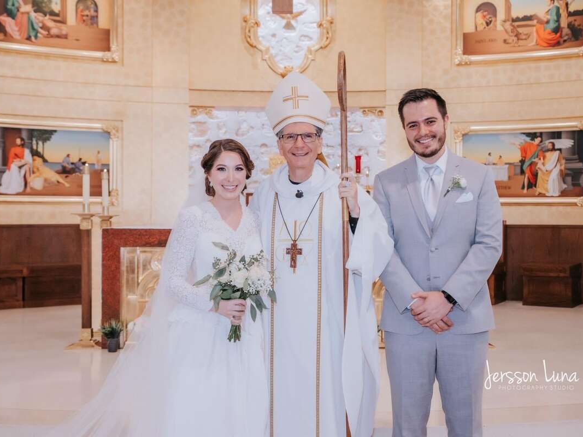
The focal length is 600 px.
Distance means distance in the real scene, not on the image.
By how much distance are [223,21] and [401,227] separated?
364 inches

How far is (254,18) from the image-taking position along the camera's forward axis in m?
11.3

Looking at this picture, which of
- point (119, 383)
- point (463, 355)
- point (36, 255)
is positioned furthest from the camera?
point (36, 255)

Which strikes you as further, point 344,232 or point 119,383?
point 119,383

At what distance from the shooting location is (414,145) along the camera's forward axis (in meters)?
2.97

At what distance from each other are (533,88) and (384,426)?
8370mm

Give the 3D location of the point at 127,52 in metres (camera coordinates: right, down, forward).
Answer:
(-2.94, -2.99, 10.84)

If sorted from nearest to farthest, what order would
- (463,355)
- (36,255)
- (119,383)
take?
(463,355)
(119,383)
(36,255)

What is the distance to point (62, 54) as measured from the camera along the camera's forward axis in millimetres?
10490

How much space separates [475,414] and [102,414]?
7.35ft

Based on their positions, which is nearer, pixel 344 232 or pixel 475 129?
pixel 344 232

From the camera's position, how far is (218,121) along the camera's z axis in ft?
37.2

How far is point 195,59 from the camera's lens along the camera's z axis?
11195 mm

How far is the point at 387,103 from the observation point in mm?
11138

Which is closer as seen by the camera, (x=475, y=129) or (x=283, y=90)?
(x=283, y=90)

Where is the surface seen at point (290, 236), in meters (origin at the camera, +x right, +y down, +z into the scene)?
(-0.01, 0.10, 3.17)

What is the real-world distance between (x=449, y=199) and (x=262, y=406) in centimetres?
138

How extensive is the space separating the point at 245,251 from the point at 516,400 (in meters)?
2.89

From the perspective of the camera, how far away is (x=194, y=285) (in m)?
3.03

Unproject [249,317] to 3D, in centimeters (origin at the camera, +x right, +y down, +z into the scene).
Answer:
(-21, 51, 311)

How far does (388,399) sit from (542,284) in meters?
6.05

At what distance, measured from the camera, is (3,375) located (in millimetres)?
5520

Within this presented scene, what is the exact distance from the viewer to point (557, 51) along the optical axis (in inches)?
414
